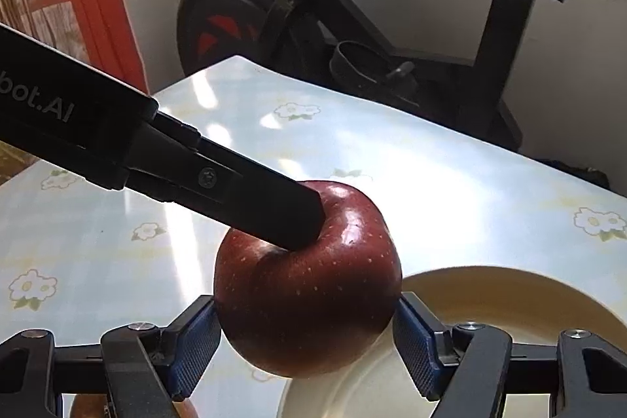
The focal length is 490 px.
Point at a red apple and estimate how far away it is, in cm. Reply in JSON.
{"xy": [302, 314], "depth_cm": 11.7}
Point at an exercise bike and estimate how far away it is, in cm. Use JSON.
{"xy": [262, 3], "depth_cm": 94.7}
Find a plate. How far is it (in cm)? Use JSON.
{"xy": [363, 399], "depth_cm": 24.1}
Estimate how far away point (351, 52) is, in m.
0.71
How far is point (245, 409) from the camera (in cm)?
24.8
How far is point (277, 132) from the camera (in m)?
0.48
